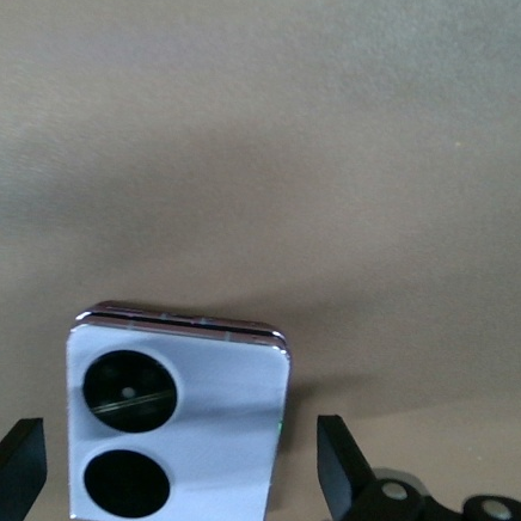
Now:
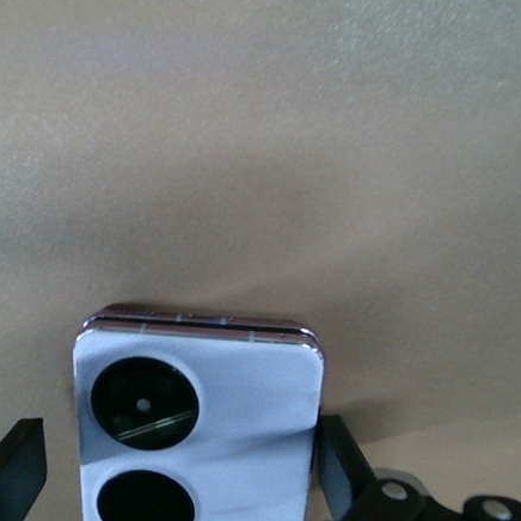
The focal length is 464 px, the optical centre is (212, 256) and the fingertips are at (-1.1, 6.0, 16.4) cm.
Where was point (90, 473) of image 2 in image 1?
[78, 450]
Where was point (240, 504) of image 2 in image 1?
[212, 483]
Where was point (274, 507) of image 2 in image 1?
[242, 486]
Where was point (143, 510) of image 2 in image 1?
[124, 483]
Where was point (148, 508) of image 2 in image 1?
[129, 482]
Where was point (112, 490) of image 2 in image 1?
[98, 466]
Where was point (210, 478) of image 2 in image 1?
[186, 459]
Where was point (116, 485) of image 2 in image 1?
[101, 462]
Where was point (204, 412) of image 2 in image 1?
[182, 401]
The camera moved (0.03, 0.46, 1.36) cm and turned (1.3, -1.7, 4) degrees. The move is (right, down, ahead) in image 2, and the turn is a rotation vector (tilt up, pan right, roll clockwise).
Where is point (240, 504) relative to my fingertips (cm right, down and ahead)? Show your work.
Match in image 1: (212, 483)
Lens distortion: small
Without the rotation = (212, 483) rotated by (-1.3, 1.7, -4) degrees = (242, 495)
Parallax in y = 495 - 504 = -9 px, too small to triangulate
Depth by eye: about 14.6 cm
Right of the camera = (x - centre x) * depth / focal length = (240 - 212) * 14.6 / 464 = 0.9 cm
Down from the camera = (y - centre y) * depth / focal length = (504 - 256) * 14.6 / 464 = 7.8 cm
From the fingertips = (right, down, depth) - fingertips = (0.9, 7.8, 14.6) - (-1.1, 6.0, 16.4) = (2.0, 1.8, -1.8) cm
Between the fingers? maybe
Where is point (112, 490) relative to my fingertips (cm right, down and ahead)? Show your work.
Match in image 1: (98, 466)
Lens distortion: small, but the shift is too small to rely on once the turn is undone
Depth by eye: about 14.8 cm
Right of the camera = (x - centre x) * depth / focal length = (112 - 212) * 14.8 / 464 = -3.2 cm
Down from the camera = (y - centre y) * depth / focal length = (490 - 256) * 14.8 / 464 = 7.5 cm
From the fingertips = (right, down, depth) - fingertips = (-3.2, 7.5, 14.8) - (-1.1, 6.0, 16.4) = (-2.1, 1.5, -1.6) cm
Between the fingers? maybe
